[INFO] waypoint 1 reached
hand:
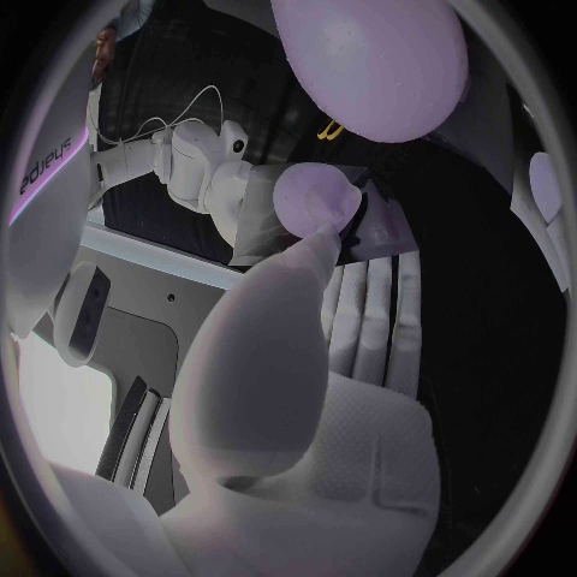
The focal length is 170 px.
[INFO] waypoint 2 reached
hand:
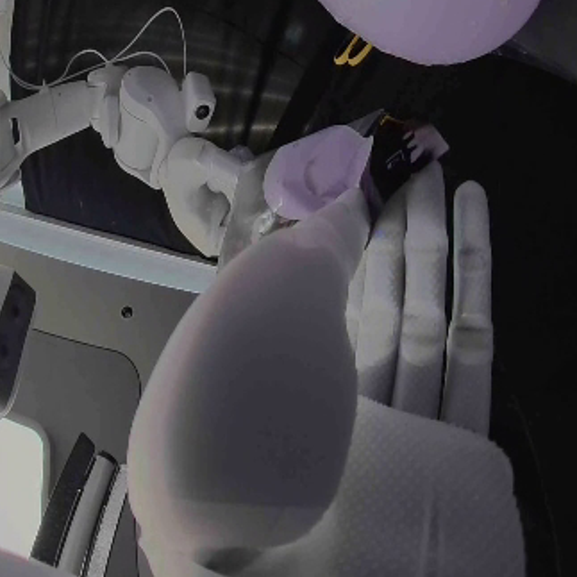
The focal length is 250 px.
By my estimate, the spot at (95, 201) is 117.8 cm from the camera.
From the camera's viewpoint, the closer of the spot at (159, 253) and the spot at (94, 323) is the spot at (94, 323).
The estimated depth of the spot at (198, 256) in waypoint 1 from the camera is 153.4 cm.
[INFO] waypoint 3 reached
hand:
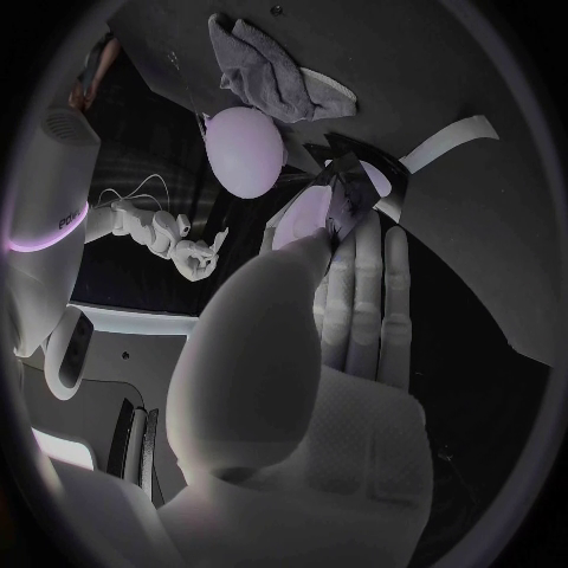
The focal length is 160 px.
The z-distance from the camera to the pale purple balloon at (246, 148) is 25.2 cm.
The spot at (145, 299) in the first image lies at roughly 109.8 cm from the camera.
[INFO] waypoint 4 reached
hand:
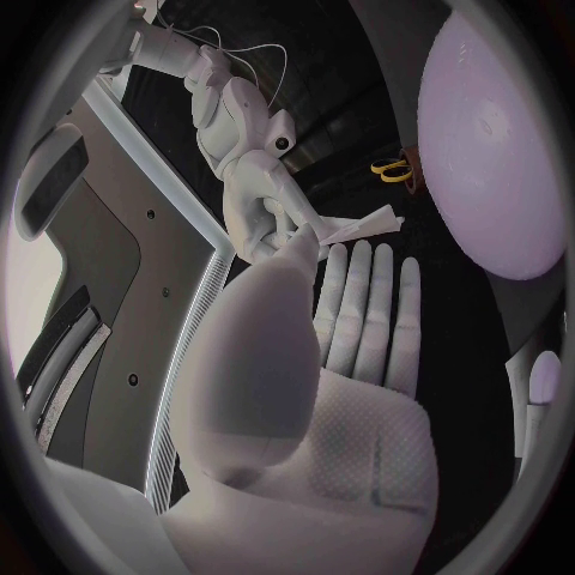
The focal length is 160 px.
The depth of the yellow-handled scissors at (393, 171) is 25.2 cm.
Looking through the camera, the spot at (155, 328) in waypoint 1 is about 106.9 cm away.
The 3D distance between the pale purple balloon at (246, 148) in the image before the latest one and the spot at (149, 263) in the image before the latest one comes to 145.1 cm.
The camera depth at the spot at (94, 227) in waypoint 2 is 130.0 cm.
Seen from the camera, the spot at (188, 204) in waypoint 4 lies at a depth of 124.6 cm.
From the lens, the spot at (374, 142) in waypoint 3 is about 15.0 cm away.
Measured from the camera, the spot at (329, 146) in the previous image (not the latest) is 23.4 cm away.
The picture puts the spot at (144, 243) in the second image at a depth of 152.7 cm.
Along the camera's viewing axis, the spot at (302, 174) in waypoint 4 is 103.2 cm out.
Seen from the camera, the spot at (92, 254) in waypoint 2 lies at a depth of 133.0 cm.
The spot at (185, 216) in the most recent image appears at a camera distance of 122.2 cm.
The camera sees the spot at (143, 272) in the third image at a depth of 113.0 cm.
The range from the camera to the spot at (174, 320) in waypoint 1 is 119.4 cm.
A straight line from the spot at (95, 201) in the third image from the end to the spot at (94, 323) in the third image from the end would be 59.3 cm long.
